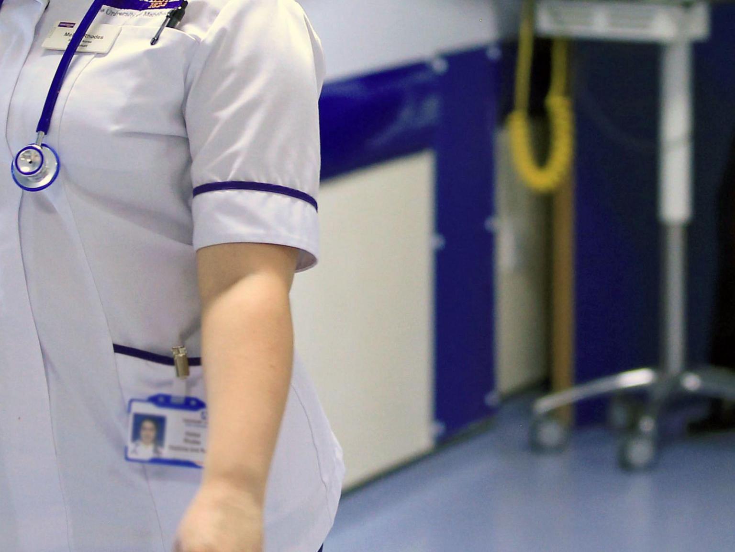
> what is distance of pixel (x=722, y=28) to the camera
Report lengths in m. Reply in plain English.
Roughly 4.7 m.
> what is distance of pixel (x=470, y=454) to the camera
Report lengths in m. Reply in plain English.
Roughly 4.7 m.
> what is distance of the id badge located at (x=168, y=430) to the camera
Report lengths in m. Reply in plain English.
Roughly 2.3 m.
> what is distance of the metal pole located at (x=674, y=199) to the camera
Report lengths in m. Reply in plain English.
Roughly 4.5 m.
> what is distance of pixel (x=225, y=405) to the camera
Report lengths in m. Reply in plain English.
Roughly 2.2 m.
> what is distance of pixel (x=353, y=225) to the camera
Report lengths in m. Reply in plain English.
Roughly 4.2 m.
